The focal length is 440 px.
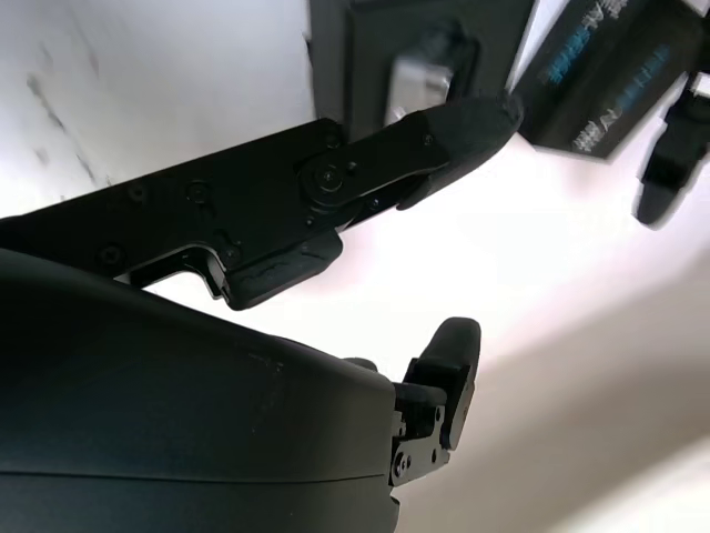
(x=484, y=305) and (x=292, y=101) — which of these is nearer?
(x=292, y=101)

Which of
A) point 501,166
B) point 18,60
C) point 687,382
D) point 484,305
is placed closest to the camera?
point 18,60

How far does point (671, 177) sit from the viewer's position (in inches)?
10.02

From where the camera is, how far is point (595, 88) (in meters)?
0.236

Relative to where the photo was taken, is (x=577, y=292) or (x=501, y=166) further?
(x=577, y=292)

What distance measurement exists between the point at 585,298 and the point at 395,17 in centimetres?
59.5

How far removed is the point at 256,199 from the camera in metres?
0.083

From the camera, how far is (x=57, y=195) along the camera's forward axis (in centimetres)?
19.2

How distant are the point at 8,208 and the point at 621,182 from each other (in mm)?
467

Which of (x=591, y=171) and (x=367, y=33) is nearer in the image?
(x=367, y=33)

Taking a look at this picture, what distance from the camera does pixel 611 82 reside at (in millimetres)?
237

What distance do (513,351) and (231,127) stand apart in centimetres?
59.8

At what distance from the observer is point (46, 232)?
6.8 centimetres

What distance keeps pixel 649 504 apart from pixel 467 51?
2.681 ft

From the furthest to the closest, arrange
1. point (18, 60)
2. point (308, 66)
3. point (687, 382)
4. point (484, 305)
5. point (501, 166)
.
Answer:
point (687, 382), point (484, 305), point (501, 166), point (308, 66), point (18, 60)

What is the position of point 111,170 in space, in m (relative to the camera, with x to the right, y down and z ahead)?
(-0.113, -0.044, 0.194)

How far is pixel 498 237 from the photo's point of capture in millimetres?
392

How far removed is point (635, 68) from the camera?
0.772ft

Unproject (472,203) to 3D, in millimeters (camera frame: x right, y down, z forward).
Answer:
(82, -49, 333)

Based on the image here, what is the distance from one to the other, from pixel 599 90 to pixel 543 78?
0.031 m

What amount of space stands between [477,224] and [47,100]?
0.958 ft

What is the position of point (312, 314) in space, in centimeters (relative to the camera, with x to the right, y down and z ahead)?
(-4.2, 3.8, 35.3)

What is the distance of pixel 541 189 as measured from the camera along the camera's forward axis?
363mm
